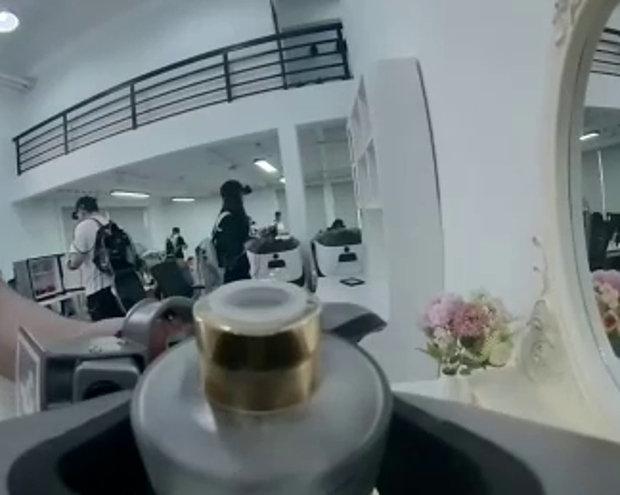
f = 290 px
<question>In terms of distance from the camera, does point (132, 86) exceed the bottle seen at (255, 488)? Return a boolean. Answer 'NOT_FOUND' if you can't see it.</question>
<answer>True</answer>
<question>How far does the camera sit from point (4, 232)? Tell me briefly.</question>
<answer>Point (4, 232) has a depth from the camera of 3.4 meters.</answer>
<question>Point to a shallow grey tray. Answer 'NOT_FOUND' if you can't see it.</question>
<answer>NOT_FOUND</answer>
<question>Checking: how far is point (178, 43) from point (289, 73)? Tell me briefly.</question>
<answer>In the real scene, point (178, 43) and point (289, 73) are separated by 1.7 meters, point to point.</answer>
